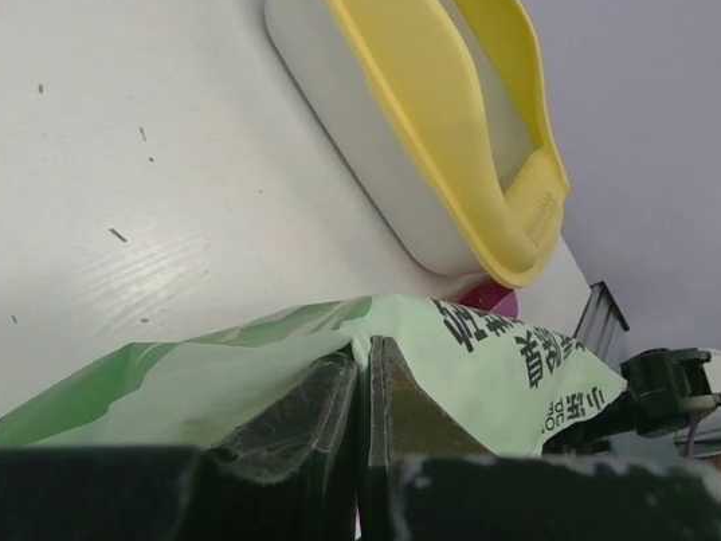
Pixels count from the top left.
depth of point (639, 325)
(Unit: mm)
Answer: about 910 mm
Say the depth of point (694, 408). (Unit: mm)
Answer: about 558 mm
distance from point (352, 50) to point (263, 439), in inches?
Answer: about 16.4 in
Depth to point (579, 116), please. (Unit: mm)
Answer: about 837 mm
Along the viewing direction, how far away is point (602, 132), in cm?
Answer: about 82.9 cm
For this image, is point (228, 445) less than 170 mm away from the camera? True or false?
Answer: true
